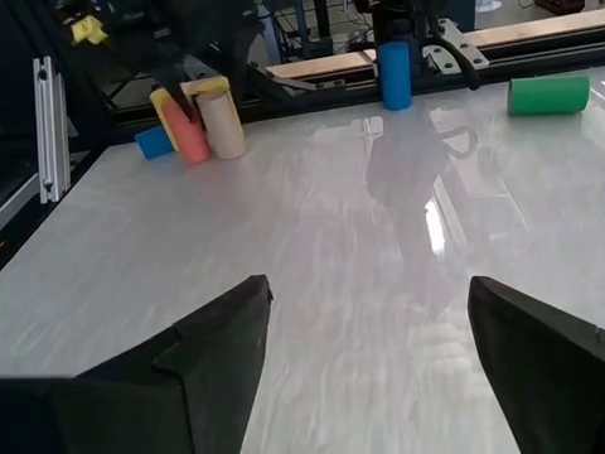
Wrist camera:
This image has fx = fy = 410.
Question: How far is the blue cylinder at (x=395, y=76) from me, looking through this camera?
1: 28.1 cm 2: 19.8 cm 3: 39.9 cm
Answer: 3

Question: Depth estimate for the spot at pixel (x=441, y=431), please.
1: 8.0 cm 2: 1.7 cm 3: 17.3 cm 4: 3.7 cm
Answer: 3

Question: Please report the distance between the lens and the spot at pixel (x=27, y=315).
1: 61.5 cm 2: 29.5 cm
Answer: 2

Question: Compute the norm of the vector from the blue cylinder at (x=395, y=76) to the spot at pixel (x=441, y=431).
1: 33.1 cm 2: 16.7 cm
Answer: 1

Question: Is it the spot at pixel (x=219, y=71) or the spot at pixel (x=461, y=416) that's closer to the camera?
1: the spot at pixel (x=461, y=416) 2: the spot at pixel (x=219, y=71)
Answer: 1

